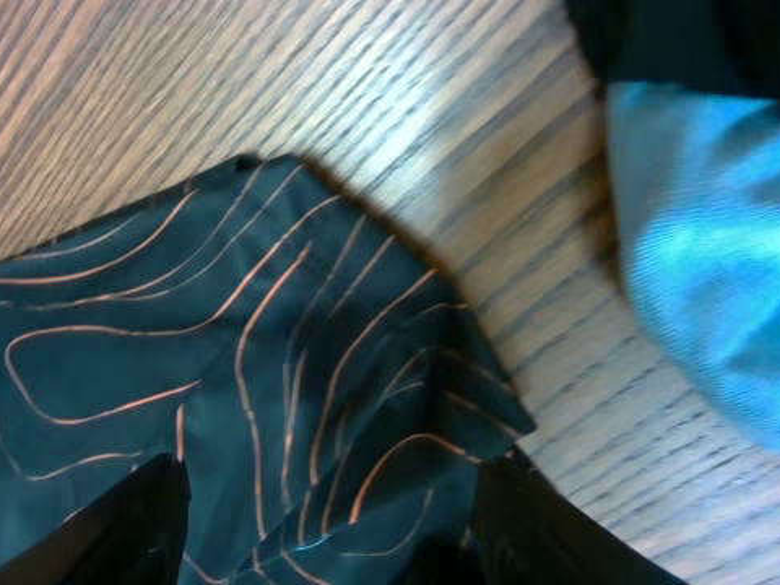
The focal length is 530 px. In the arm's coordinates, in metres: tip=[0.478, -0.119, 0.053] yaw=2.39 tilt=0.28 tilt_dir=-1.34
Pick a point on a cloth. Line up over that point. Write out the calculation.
Cloth: pixel (730, 47)
Going straight down, the gripper lands at: (376, 367)
Error right in the picture ≈ 0.064 m
Error up in the picture ≈ 0.076 m
Picture right, in the arm's axes = (cos(yaw), sin(yaw)) = (cos(2.39), sin(2.39)) = (-0.731, 0.683)
Picture up, in the arm's axes = (-sin(yaw), cos(yaw)) = (-0.683, -0.731)
Move = error right × picture right + error up × picture up = 0.064 × (-0.731, 0.683) + 0.076 × (-0.683, -0.731) = (-0.099, -0.012) m
Target = tip + move = (0.478, -0.119) + (-0.099, -0.012) = (0.379, -0.131) m
Length of the move = √((-0.099)² + (-0.012)²) = 0.100 m
Already lined up (within 0.02 m)? 0.100 ≥ 0.02, so no
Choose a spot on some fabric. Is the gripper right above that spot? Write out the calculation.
Fabric: pixel (225, 330)
Going straight down, the gripper lands at: (376, 367)
Error right in the picture ≈ -0.045 m
Error up in the picture ≈ 0.007 m
Picture right, in the arm's axes = (cos(yaw), sin(yaw)) = (cos(2.39), sin(2.39)) = (-0.731, 0.683)
Picture up, in the arm's axes = (-sin(yaw), cos(yaw)) = (-0.683, -0.731)
Move = error right × picture right + error up × picture up = -0.045 × (-0.731, 0.683) + 0.007 × (-0.683, -0.731) = (0.028, -0.036) m
Target = tip + move = (0.478, -0.119) + (0.028, -0.036) = (0.506, -0.155) m
Length of the move = √(0.028² + (-0.036)²) = 0.046 m
Lined up (within 0.02 m)? 0.046 ≥ 0.02, so no
